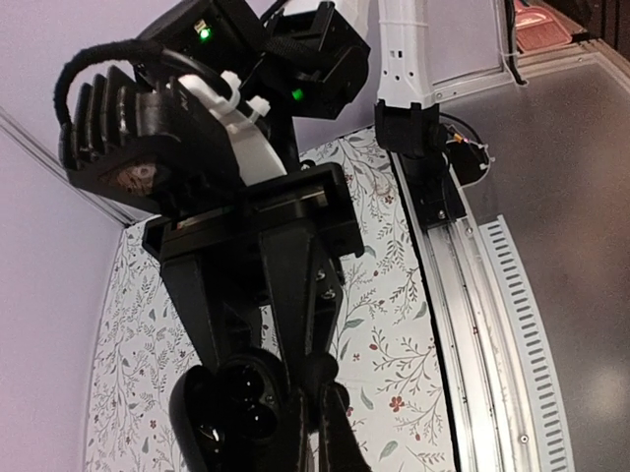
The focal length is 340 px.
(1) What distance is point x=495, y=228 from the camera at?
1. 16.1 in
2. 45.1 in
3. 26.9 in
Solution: 1.
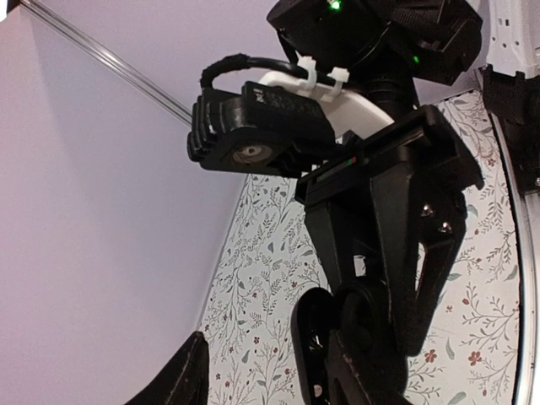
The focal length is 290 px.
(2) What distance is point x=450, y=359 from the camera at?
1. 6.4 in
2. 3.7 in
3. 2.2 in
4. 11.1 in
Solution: 4.
